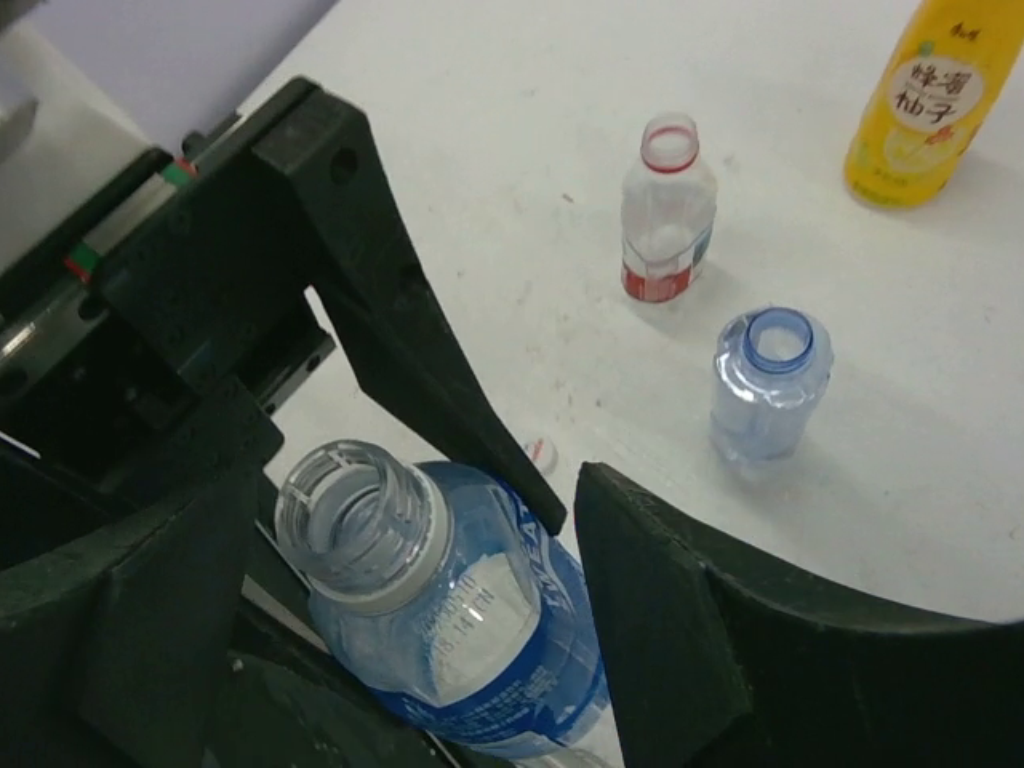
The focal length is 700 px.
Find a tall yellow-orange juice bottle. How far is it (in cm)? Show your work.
Position in the image: (938, 88)
Edge pixels: (886, 67), (985, 117)
Apparent size = sqrt((985 - 886)**2 + (117 - 67)**2) = 111 px
Physical size ~ 6.3 cm
Depth = focal length * physical size / apparent size = 700 * 6.3 / 111 = 39.7 cm
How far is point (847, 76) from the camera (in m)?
0.539
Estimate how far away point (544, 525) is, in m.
0.182
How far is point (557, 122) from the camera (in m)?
0.617
